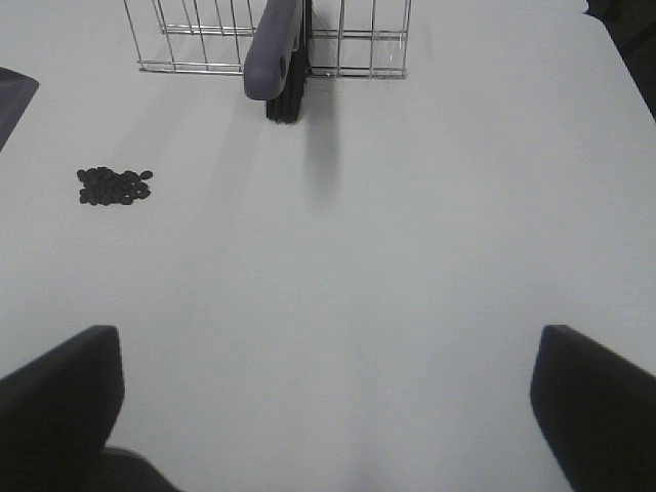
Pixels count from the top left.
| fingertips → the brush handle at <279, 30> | 31.5 cm |
